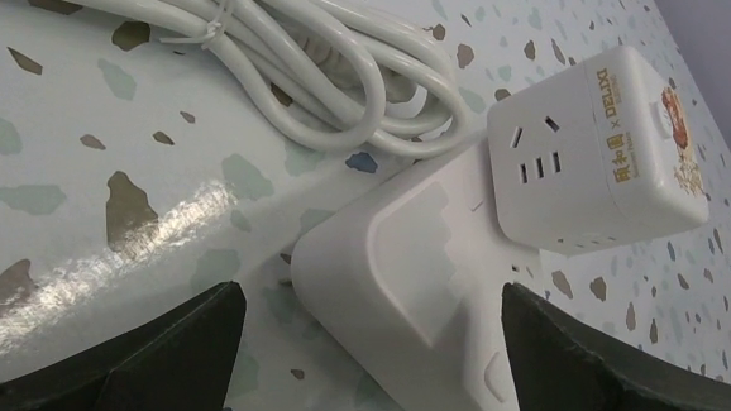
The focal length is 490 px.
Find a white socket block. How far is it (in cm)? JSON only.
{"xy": [596, 168], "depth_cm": 15.5}
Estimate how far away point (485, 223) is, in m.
0.178
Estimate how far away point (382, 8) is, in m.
0.240
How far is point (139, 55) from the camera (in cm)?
15.5
